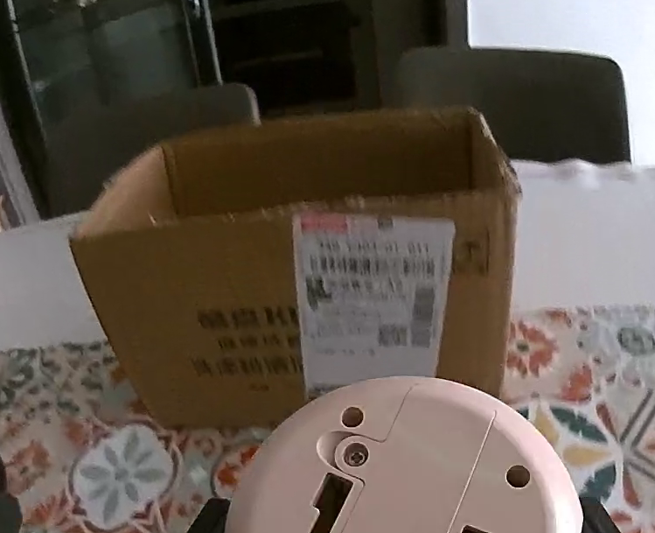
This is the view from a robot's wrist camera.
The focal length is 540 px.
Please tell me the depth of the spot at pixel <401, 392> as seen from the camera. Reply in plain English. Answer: Looks like 4.0 in.
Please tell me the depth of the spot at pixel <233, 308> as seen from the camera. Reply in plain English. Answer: Looks like 11.2 in.
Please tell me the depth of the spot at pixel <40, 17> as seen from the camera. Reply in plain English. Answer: Looks like 56.3 in.
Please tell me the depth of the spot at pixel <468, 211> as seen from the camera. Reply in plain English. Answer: Looks like 9.3 in.
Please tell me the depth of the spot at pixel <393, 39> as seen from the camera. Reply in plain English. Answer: Looks like 60.4 in.
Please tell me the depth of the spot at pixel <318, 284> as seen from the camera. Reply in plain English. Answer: Looks like 10.6 in.
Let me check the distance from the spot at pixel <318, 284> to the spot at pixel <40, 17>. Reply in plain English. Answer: About 67.3 in, straight-line.
